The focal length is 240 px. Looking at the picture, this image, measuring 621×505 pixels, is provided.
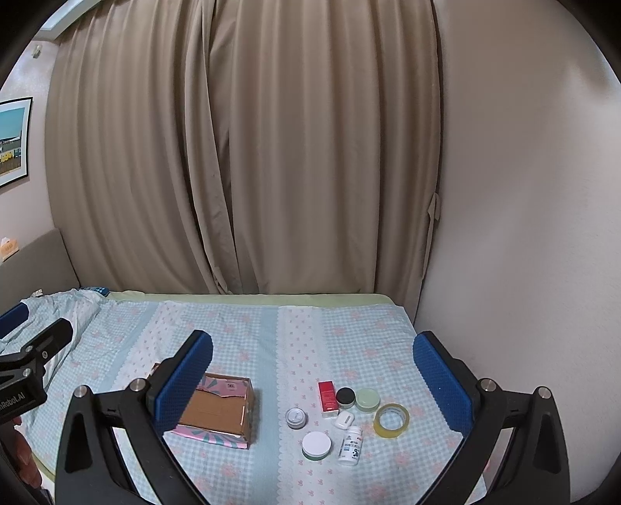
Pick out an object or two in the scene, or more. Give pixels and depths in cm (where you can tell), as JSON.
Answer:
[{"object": "wall", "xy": [524, 233]}, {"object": "pale green jar", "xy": [367, 399], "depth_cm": 55.9}, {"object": "empty cardboard box", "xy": [221, 412], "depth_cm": 54.0}, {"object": "white case", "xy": [344, 420], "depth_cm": 53.4}, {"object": "red box", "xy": [327, 396], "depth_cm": 57.5}, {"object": "white bottle", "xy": [350, 446], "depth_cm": 43.4}]

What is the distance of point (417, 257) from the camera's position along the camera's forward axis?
976 mm

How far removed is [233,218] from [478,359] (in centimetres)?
110.2

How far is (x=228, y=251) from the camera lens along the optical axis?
3.512 ft

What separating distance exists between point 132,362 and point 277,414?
572mm

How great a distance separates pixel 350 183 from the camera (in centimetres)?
89.0

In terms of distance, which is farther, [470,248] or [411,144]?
[411,144]

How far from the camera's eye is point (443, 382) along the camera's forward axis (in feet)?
0.255

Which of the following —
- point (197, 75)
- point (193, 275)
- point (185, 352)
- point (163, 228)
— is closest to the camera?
point (185, 352)

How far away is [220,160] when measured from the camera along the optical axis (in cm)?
85.7

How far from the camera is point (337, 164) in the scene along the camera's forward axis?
83.6 centimetres

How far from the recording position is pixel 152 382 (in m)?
0.065

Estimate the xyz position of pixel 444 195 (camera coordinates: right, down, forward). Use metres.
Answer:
(0.540, -0.287, 0.842)

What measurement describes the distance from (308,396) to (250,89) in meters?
1.085

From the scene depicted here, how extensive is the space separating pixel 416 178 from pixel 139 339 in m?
1.327

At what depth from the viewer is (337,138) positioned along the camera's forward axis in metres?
0.792

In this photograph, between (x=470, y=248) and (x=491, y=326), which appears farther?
(x=470, y=248)

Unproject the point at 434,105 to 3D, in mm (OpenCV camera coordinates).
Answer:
(499, -653, 713)
